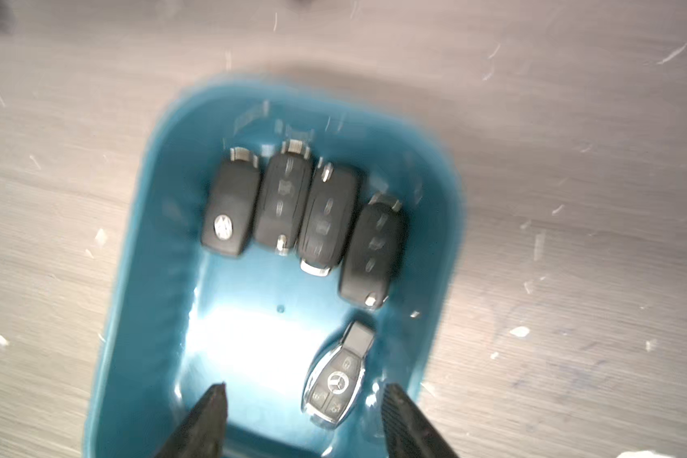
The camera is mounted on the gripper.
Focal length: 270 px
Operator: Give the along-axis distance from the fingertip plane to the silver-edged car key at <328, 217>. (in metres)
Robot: 0.101 metres
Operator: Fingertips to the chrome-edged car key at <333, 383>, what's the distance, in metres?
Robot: 0.099 metres
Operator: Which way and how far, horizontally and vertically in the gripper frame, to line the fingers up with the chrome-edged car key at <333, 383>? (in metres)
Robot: Right: 0.013 metres, then down: 0.076 metres
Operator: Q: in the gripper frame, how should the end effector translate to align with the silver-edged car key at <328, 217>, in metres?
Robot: Right: 0.008 metres, then up: 0.022 metres
